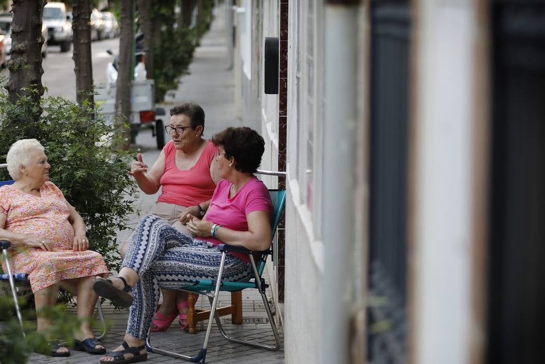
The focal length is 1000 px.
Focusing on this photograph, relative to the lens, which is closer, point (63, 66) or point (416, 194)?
point (416, 194)

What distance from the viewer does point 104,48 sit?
4950 centimetres

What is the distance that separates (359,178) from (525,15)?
54.0 inches

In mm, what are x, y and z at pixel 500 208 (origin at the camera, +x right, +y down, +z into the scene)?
(331, 38, 1460)

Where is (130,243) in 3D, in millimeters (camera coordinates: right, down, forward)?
(-833, 359, 5820)

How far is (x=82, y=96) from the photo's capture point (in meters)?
12.3

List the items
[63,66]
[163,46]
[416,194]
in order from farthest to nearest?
[63,66] → [163,46] → [416,194]

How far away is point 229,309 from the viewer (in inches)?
260

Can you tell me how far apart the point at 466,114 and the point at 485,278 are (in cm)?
24

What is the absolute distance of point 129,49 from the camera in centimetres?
1548

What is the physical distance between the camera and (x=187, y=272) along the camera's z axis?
18.8ft

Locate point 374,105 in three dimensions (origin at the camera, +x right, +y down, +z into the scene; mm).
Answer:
(247, -186, 2442)

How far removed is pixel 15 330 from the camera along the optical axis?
112 inches

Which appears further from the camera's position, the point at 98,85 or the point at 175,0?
the point at 175,0

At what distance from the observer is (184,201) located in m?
6.55

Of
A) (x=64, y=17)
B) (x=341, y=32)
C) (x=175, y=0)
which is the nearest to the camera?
(x=341, y=32)

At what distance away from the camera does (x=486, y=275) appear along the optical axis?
4.78 ft

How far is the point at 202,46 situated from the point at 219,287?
161ft

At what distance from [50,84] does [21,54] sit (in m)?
20.7

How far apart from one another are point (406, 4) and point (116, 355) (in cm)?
400

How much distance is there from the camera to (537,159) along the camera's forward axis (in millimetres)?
1327

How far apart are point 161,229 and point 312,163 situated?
1641 mm

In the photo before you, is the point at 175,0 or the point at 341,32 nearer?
the point at 341,32
